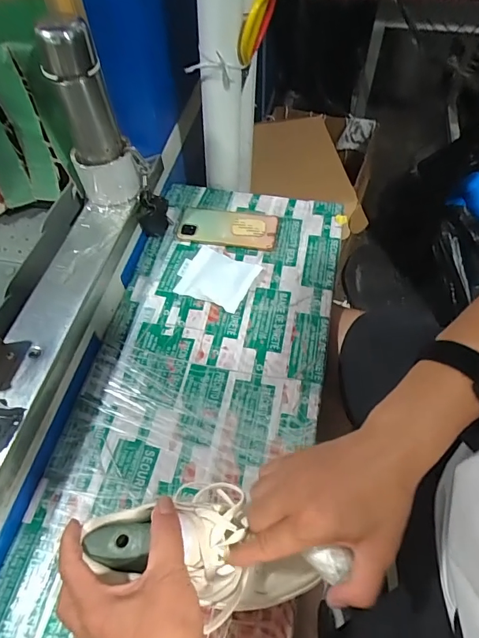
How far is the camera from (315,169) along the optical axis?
146.2cm

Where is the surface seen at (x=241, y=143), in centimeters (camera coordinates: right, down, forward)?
(0.4, -33.5, 81.9)

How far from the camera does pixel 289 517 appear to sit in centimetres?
34.2

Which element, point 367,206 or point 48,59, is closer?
point 48,59

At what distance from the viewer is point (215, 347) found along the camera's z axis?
61.0cm

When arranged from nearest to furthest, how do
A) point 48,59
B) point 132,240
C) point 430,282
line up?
point 48,59
point 132,240
point 430,282

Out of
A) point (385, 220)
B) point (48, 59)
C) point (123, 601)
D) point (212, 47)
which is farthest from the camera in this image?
point (385, 220)

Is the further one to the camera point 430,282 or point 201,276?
point 430,282

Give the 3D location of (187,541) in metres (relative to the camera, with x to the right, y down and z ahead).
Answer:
(-0.047, 0.201, 0.385)

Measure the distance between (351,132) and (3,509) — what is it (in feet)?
4.347

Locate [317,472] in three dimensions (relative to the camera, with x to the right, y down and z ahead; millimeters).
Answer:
(63, 124, 347)

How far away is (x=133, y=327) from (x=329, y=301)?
293mm

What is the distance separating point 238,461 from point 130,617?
0.734 ft

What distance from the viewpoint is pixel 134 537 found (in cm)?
38.7

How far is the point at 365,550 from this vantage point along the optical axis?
32.9 centimetres

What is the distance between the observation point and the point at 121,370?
59.4cm

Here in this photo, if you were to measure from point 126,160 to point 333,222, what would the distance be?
1.150 ft

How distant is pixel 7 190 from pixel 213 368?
0.427 m

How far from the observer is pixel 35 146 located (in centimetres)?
63.5

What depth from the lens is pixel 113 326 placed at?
24.96 inches

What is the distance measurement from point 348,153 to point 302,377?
3.505ft

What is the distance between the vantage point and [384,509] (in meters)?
0.327
